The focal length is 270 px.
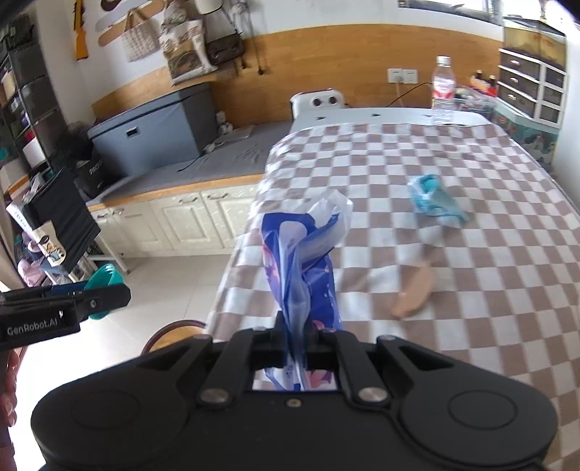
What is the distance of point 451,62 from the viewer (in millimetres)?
1020

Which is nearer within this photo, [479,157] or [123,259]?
[479,157]

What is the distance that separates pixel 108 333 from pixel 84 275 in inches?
23.26

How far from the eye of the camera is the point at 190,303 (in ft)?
4.238

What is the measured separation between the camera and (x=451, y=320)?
0.866 feet

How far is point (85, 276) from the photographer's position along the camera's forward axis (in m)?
1.488

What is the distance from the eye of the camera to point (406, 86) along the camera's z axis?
1181 mm

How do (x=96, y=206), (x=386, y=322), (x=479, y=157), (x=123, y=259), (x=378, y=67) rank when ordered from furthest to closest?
(x=123, y=259) > (x=96, y=206) > (x=378, y=67) > (x=479, y=157) > (x=386, y=322)

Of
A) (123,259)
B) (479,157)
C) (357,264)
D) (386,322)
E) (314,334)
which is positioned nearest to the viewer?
(314,334)

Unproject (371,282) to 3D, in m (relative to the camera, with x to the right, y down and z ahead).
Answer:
(0.092, 0.038, 0.322)

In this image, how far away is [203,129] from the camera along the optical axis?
127.9 cm

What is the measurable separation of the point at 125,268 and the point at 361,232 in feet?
5.451

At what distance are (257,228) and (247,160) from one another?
2.623ft

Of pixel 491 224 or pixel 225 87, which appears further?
pixel 225 87

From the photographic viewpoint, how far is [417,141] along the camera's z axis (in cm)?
57.4

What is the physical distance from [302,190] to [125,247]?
5.133 ft

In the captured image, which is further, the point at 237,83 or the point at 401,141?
the point at 237,83

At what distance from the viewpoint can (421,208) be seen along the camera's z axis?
1.261 feet

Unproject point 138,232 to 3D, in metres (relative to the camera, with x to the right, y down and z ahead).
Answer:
(-0.950, -0.118, 1.429)

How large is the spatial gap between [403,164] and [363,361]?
526mm

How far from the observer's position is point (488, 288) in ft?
0.915

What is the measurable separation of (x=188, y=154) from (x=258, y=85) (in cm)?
54.7

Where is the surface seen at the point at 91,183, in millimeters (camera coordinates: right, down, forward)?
(-1208, -401, 1224)
